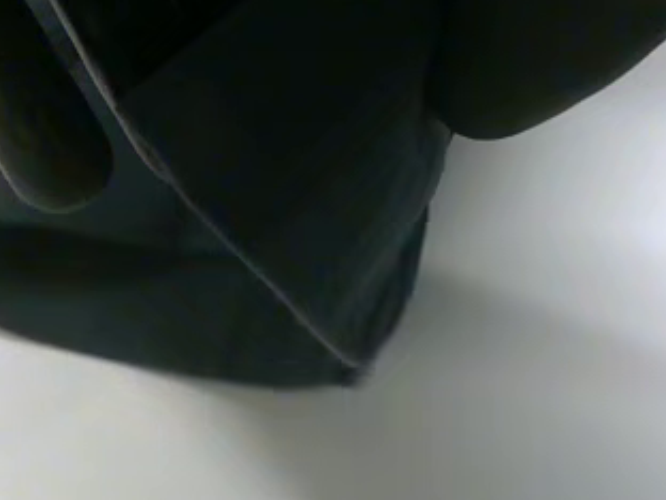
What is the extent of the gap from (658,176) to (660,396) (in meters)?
0.062

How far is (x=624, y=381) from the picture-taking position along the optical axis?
0.220m

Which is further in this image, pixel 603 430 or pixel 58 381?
pixel 58 381

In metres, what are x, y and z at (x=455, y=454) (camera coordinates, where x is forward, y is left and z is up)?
(0.225, -0.032, -0.053)

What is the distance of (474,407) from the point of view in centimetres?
22.7

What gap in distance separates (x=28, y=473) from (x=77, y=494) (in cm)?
1.9

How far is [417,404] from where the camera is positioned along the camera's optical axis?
0.231 metres

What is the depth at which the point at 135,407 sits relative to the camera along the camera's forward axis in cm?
25.5

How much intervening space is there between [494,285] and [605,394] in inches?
1.59

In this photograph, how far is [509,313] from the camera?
23.4 centimetres

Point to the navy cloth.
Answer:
(274, 191)

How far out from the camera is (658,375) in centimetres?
21.9

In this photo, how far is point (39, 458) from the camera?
25.5 centimetres

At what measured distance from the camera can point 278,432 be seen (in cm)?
23.9

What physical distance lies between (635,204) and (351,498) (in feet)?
0.368

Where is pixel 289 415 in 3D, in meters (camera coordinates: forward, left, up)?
(0.239, 0.013, -0.046)
